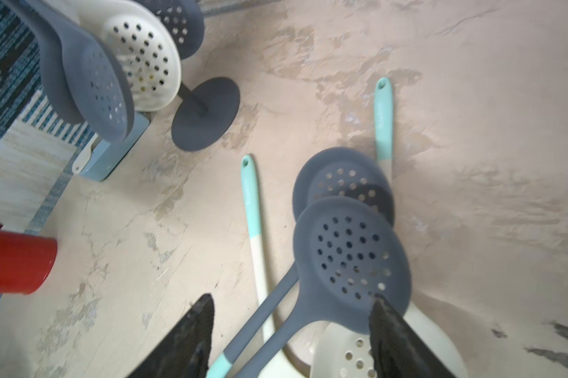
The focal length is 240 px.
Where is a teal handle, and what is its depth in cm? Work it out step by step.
Position in the image: (248, 170)
Opposite edges: (246, 155), (256, 235)
Size in the image = sqrt((256 - 246)**2 + (235 - 155)**2) = 81 px
True size ~ 10.6 cm
Distance = focal length * true size / size in the image = 240 * 10.6 / 81 = 31.4 cm
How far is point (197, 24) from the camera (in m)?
0.300
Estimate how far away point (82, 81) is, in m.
0.249
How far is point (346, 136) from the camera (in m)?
0.284
